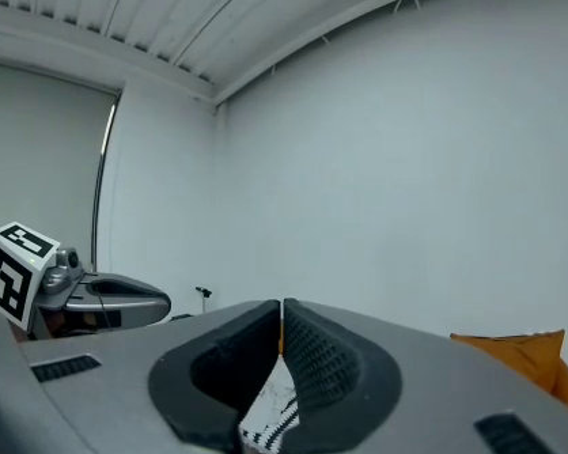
Tell me the distance from the viewpoint to the surface at (x=339, y=243). Measure in m. Just the number.
1.40
How far would I have to move to get from the surface at (x=218, y=169) to the surface at (x=284, y=95) in a straight line (m)? Just the number.
1.11
quick check: the surface at (x=218, y=169) or the surface at (x=277, y=288) closer to cam?
surface at (x=277, y=288)
Find the real distance, not the image one, between the surface at (x=243, y=38) and the surface at (x=378, y=124). Measure in m. Just the number.
1.57
In this photo, does the surface at (x=243, y=38) lie less than 0.7m from the point the shot was taken from?
nope
What's the distance to the surface at (x=231, y=110) from the camera position (m)? Just the number.
2.22
Can you measure the surface at (x=339, y=243) to the surface at (x=231, y=110) (m)? Just the number.
2.02
the depth at the surface at (x=378, y=124) (m)? Just the number.
1.21
